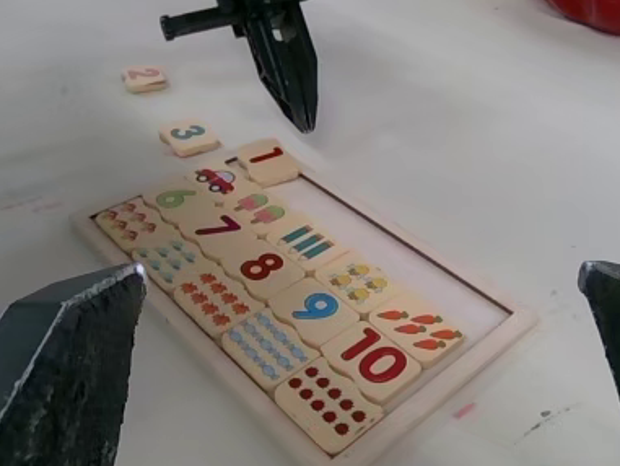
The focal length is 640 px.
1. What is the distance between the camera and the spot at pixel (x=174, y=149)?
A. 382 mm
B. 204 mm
A
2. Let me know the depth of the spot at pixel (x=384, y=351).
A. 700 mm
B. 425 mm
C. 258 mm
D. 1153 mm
C
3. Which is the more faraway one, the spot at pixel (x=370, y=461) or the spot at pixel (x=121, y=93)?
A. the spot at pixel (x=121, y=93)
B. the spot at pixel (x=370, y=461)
A
